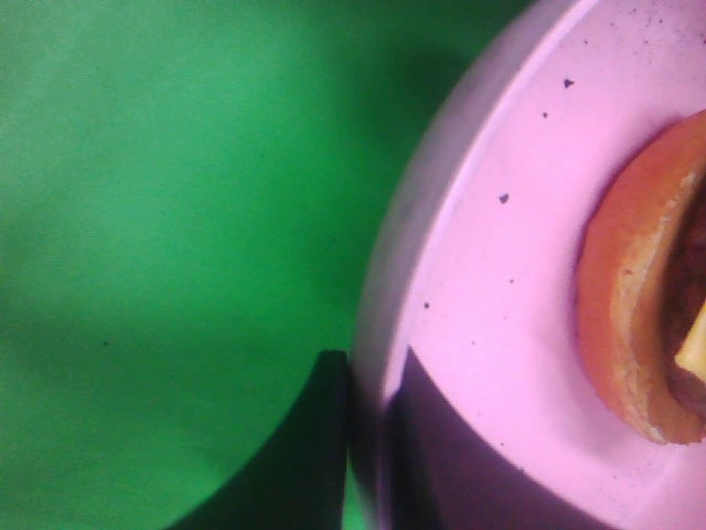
Along the viewing direction, how far away is pixel x=512, y=327? No need to be exact. Roughly 140 millimetres.
What's the distance to pixel x=303, y=142 from the camera position? No need to be exact. It's roughly 207 millimetres from the lens.
is pixel x=36, y=197 closer than 420 millimetres to the camera
Yes or no? Yes.
Between pixel x=493, y=430 and pixel x=244, y=202, what's closest to the camera? That's pixel x=493, y=430.
